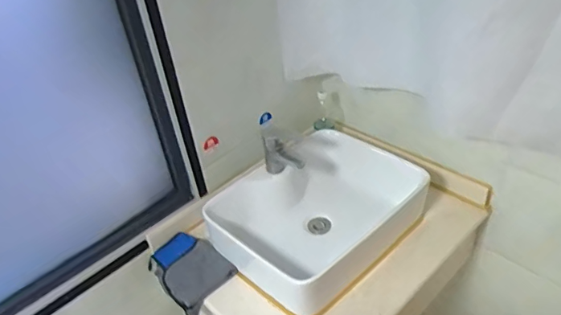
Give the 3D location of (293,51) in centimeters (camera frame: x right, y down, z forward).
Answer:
(4.1, -32.5, 143.3)

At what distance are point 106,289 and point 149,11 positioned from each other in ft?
2.422

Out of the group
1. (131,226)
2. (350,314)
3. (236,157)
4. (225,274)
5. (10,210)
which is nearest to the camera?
(350,314)

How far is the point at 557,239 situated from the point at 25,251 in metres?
1.864

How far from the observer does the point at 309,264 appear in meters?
1.265

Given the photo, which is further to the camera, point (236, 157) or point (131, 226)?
point (236, 157)

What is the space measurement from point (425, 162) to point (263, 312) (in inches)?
24.50

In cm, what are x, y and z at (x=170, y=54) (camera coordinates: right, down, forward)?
(-30.4, -28.6, 129.4)

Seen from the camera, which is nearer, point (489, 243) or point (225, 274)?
point (225, 274)

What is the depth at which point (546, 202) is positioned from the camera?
4.109 ft

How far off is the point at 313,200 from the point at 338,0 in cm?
57.4

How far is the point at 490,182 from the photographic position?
1309 millimetres

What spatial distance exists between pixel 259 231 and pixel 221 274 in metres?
0.156

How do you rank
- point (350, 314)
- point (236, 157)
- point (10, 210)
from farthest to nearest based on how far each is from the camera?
1. point (10, 210)
2. point (236, 157)
3. point (350, 314)

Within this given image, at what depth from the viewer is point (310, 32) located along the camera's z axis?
4.609 feet

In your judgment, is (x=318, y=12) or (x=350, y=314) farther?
(x=318, y=12)

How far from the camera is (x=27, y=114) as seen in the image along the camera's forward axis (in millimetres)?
1488

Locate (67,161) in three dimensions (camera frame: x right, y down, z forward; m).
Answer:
(-0.762, 0.013, 1.666)

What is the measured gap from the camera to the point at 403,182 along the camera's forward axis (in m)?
1.282

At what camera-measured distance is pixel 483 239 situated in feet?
4.602

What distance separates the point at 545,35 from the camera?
3.027 ft

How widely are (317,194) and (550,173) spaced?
0.615 m

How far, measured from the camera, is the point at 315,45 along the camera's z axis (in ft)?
4.672
